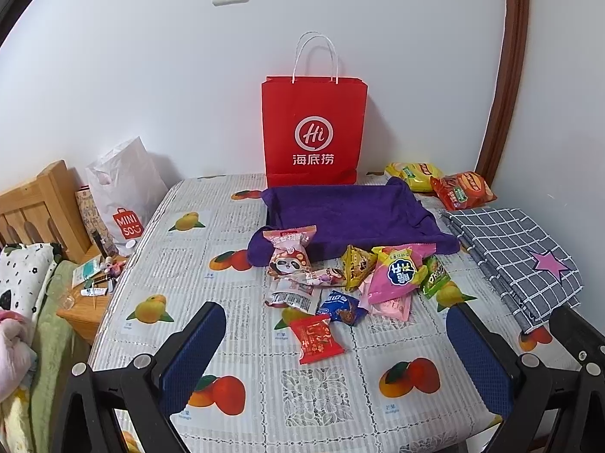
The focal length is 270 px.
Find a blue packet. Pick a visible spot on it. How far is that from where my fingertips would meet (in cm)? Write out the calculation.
Where the fingertips would meet: pixel (336, 297), depth ≈ 13.1 cm
Blue packet: pixel (341, 309), depth ≈ 36.2 cm
Ahead = object depth − fingertip depth = 36.2 − 13.1 = 23.1 cm
Right of the fingertips ≈ 0.7 cm
Down from the fingertips ≈ 7.9 cm
Distance = √(ahead² + right² + down²) = √(23.1² + 0.7² + 7.9²) = 24.4 cm
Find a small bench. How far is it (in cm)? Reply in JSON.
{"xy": [324, 399], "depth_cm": 26.4}
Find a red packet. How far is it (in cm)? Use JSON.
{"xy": [316, 337], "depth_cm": 31.2}
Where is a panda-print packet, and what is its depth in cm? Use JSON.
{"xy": [290, 261], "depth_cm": 39.3}
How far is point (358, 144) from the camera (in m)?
0.600
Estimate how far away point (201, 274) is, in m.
0.407
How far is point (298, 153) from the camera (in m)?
0.589
